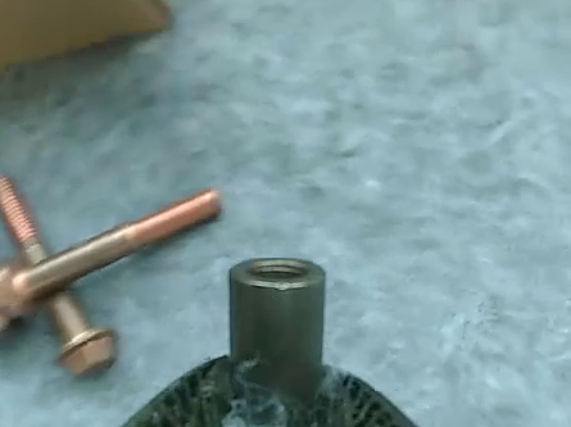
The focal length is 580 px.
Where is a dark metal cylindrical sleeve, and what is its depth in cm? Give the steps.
Position in the image: (276, 294)
Endpoints: (231, 356), (321, 356)
Apparent size = 321 - 231 = 90 px
Physical size ≈ 1.7 cm
Distance from the camera = focal length × physical size / apparent size = 580 × 1.7 / 90 = 11.0 cm
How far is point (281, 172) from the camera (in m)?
0.19
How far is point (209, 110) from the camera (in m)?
0.19
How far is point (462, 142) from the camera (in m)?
0.18
